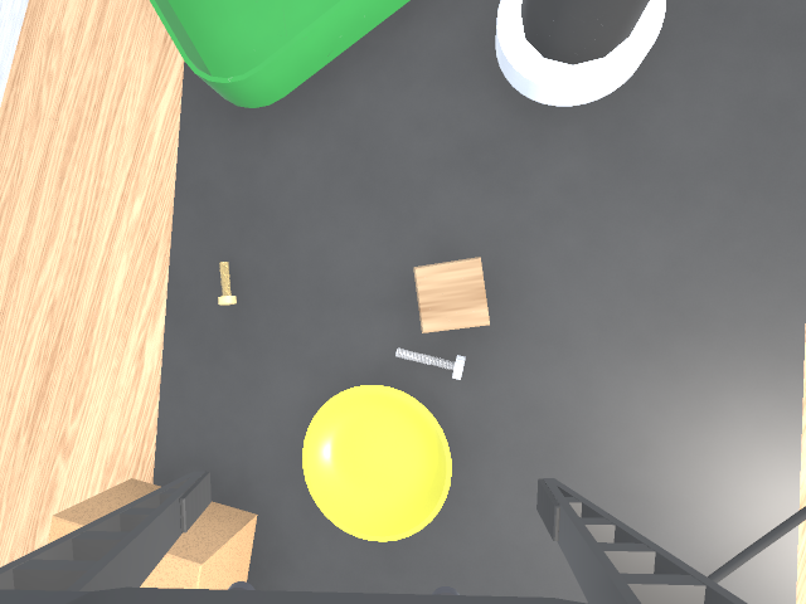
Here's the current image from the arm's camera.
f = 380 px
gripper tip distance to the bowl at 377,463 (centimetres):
13.1
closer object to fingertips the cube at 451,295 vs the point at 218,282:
cube at 451,295
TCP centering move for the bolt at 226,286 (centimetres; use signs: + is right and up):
[-11.5, 5.5]
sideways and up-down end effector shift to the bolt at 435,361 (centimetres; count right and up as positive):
[2.7, 1.1]
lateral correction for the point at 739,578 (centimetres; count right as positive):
19.1
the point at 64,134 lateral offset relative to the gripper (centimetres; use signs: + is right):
-26.6
